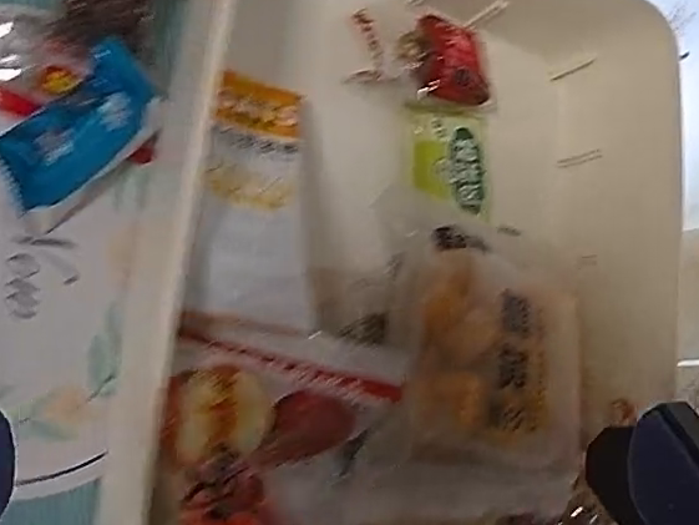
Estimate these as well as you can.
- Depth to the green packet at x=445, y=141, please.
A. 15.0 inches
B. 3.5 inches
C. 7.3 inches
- A
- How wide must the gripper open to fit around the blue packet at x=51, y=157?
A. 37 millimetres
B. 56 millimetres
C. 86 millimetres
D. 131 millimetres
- A
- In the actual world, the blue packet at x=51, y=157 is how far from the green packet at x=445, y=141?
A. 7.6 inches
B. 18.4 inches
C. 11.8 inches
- A
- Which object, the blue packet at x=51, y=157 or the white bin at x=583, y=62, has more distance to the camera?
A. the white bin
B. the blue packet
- A
